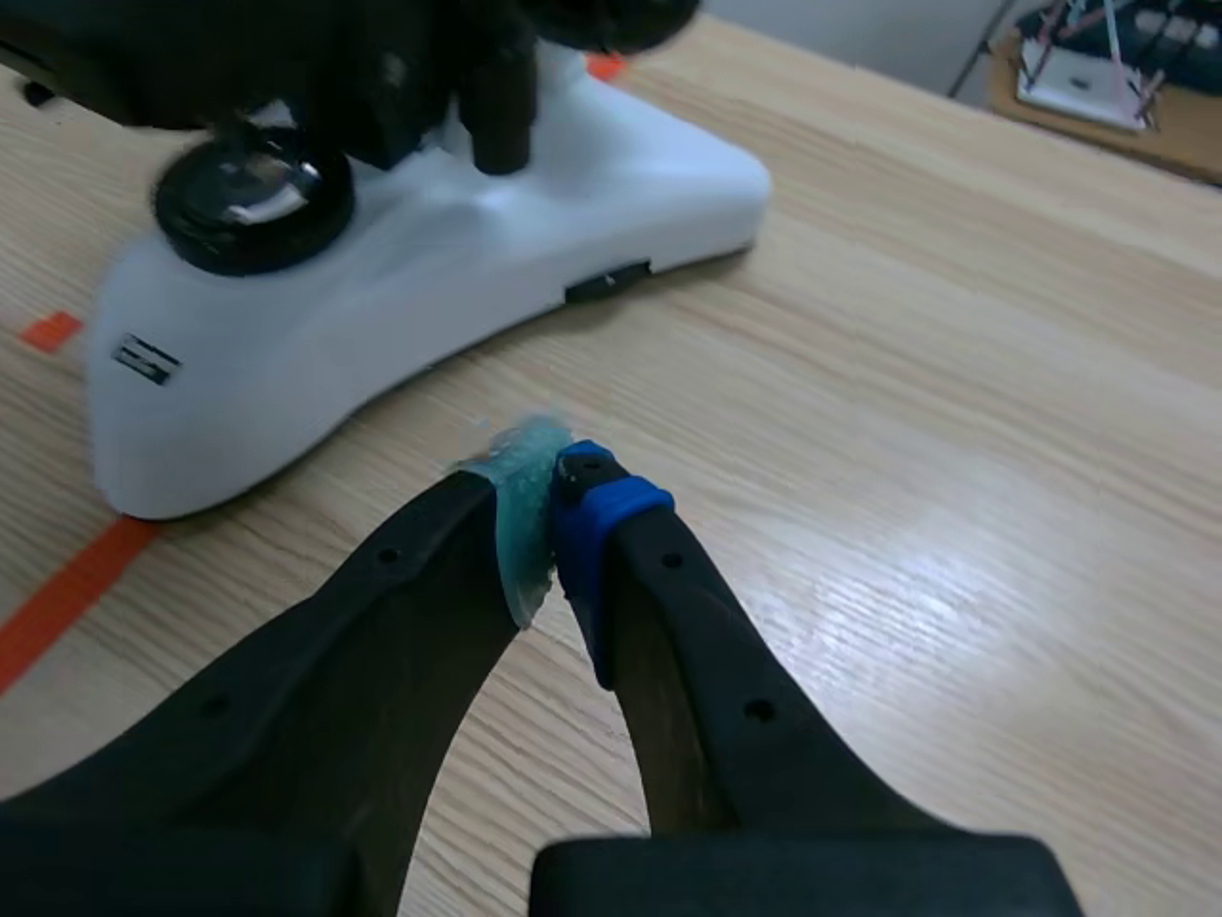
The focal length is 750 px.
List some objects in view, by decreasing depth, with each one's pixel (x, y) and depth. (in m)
- red tape strip: [606, 67]; 0.439 m
- red tape strip: [48, 335]; 0.313 m
- red tape strip: [79, 583]; 0.259 m
- white microscope base: [203, 388]; 0.238 m

